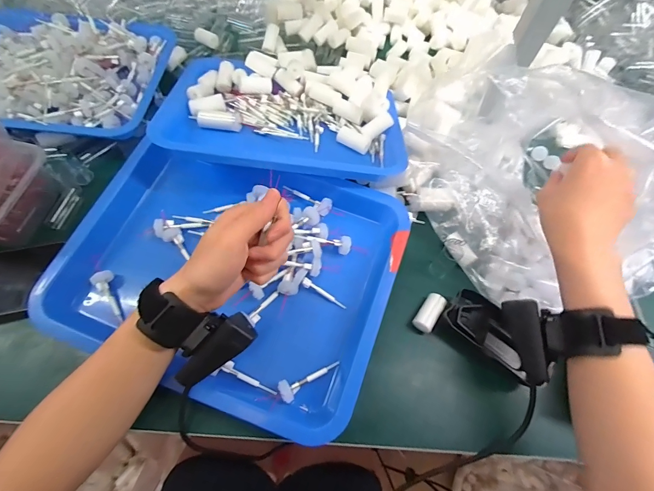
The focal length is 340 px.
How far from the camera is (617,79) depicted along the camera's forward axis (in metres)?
0.564

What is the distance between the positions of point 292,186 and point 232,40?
0.334 m

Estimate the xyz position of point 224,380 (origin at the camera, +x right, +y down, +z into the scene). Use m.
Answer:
(-0.099, 0.131, 0.326)

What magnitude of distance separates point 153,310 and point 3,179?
0.262 metres

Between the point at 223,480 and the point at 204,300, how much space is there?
0.395m

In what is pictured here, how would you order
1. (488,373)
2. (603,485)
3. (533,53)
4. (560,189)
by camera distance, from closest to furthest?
(603,485) → (560,189) → (488,373) → (533,53)

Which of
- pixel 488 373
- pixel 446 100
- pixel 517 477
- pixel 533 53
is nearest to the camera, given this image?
pixel 488 373

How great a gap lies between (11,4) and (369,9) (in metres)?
0.586

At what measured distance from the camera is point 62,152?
17.23 inches

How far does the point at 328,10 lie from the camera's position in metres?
0.555

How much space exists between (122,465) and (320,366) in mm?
657

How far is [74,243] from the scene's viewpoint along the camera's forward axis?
349 millimetres

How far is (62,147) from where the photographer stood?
1.436ft

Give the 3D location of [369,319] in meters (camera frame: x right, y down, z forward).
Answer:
(0.042, 0.073, 0.333)

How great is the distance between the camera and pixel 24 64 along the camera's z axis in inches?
16.47

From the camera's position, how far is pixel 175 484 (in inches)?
19.44

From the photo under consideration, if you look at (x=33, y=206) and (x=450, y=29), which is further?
(x=450, y=29)

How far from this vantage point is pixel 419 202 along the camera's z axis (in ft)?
1.366

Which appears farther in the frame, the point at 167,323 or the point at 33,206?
the point at 33,206

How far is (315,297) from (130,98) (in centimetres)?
37.3

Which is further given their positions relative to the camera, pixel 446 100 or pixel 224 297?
pixel 446 100

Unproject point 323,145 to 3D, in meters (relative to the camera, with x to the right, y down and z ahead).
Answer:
(-0.004, -0.125, 0.422)

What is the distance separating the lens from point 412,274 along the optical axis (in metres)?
0.403
